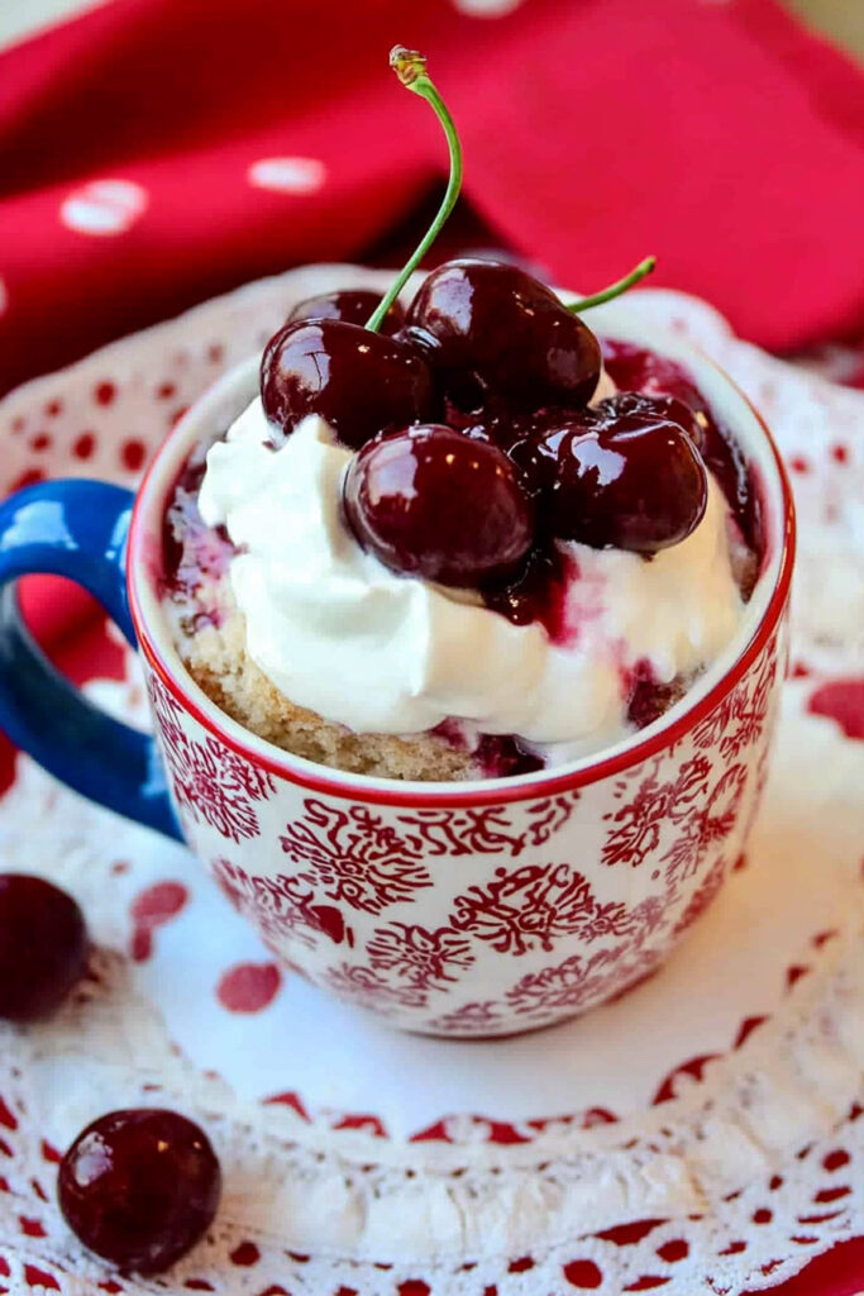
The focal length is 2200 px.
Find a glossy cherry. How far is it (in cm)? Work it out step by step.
Location: (501, 338)
Endpoints: (416, 298), (595, 382)
Size in the image = sqrt((595 - 416)**2 + (382 - 298)**2) = 198 px
Physical size ~ 2.6 cm
Distance from the camera = focal length * physical size / size in the image = 2200 * 2.6 / 198 = 28.9 cm
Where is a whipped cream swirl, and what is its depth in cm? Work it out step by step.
Location: (440, 630)
Endpoints: (204, 518), (697, 668)
Size in the image = sqrt((697 - 204)**2 + (668 - 518)**2) = 515 px
Physical size ~ 6.7 cm
Distance from the camera = focal length * physical size / size in the image = 2200 * 6.7 / 515 = 28.6 cm
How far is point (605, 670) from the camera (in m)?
0.282
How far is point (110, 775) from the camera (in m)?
0.351
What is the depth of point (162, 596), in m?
0.306
